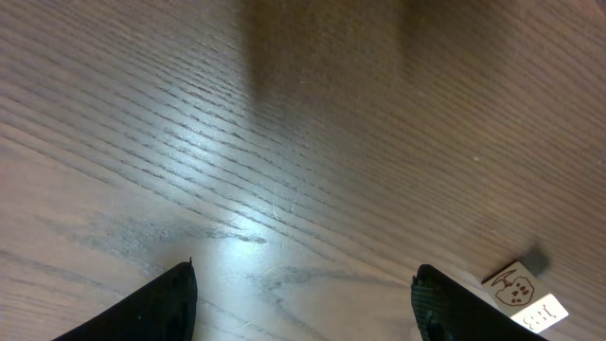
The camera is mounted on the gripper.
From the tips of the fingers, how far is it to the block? 178 millimetres
